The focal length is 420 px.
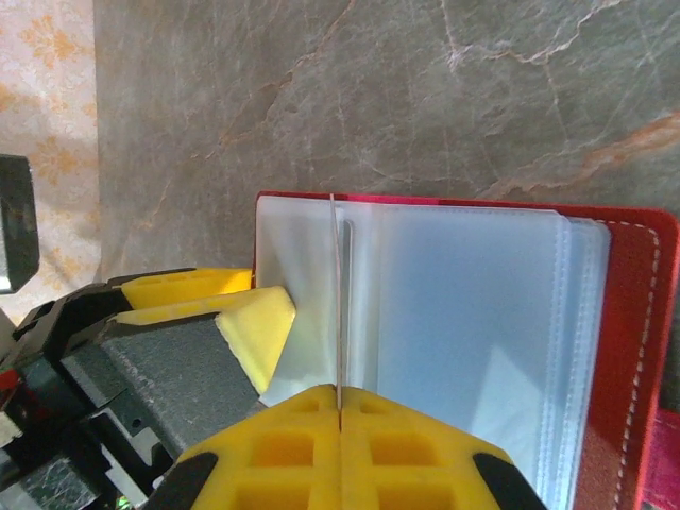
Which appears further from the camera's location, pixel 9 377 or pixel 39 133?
pixel 39 133

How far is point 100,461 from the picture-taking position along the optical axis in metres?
0.13

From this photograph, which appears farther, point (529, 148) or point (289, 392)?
point (289, 392)

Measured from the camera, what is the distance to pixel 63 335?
5.79 inches

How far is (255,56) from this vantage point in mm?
203

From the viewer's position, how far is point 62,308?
0.531 ft

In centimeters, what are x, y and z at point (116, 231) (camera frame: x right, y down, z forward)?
(-24.0, -2.2, 43.5)

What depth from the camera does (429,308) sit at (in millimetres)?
119

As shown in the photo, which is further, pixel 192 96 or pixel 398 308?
pixel 192 96

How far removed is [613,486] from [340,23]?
0.16 m

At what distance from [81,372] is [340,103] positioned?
0.13 metres

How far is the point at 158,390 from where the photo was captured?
0.442ft

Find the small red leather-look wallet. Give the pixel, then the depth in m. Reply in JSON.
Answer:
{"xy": [632, 319], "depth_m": 0.085}

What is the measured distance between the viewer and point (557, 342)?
0.09 m

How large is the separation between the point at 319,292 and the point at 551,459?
0.09 meters

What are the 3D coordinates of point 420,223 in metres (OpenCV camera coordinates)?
(0.022, -0.008, 0.120)

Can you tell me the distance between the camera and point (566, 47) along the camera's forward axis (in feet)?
0.32

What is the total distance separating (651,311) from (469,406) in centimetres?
5.0
